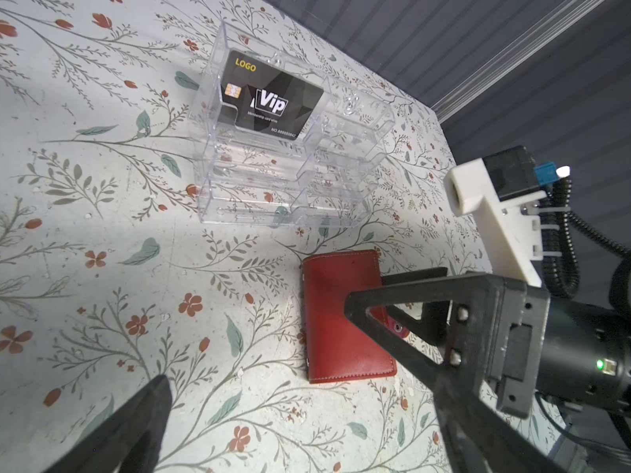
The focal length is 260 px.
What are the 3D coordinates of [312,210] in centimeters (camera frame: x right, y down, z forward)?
(-0.5, -2.8, 31.1)

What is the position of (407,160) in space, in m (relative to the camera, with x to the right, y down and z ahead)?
(0.177, -0.139, 0.526)

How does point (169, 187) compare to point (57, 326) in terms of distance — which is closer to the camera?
point (57, 326)

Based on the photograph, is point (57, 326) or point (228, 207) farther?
point (228, 207)

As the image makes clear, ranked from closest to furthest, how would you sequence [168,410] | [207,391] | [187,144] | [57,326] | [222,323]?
[168,410] < [57,326] < [207,391] < [222,323] < [187,144]

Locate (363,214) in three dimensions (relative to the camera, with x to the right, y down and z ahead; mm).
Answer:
(65, -28, 370)

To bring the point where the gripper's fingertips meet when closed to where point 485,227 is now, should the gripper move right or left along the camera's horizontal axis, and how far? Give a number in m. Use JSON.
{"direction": "right", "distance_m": 0.115}

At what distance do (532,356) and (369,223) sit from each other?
250mm

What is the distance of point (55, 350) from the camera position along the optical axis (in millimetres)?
144

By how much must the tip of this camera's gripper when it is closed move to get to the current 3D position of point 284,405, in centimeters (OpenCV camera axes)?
(-2.0, 7.8, 11.9)

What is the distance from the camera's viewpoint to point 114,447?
0.065 m

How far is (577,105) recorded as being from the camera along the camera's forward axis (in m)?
0.575

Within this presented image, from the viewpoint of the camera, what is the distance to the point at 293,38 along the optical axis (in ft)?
1.398

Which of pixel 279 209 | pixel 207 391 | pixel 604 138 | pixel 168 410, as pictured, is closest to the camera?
pixel 168 410

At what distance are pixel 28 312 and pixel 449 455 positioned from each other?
0.215m

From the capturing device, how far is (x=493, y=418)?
7.4cm

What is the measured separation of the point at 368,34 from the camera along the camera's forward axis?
0.550 m

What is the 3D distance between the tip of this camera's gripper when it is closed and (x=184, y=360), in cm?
12.6

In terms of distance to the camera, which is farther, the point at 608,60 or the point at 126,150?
the point at 608,60

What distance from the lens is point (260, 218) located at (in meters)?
0.263

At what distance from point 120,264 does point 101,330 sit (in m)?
0.041

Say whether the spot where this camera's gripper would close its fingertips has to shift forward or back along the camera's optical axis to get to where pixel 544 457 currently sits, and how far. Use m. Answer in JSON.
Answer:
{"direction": "back", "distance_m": 0.031}

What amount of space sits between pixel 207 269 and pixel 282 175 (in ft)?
0.449

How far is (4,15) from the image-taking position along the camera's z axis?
18.5cm

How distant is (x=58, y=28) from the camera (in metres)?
0.205

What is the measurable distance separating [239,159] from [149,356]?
0.185m

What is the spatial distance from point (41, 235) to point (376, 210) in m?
0.357
